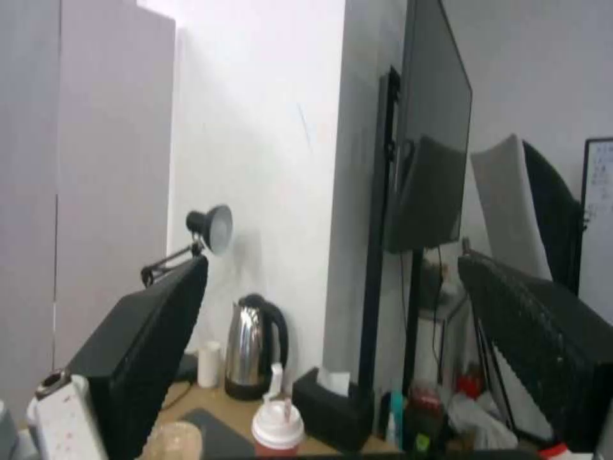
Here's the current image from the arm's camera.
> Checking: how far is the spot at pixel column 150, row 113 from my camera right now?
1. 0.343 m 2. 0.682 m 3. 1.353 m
3
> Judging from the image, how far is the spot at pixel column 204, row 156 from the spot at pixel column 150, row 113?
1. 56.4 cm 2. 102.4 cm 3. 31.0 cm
3
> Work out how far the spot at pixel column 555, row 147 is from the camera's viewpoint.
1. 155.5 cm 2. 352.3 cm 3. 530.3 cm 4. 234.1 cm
4
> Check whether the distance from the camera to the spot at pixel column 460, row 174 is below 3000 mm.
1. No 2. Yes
2
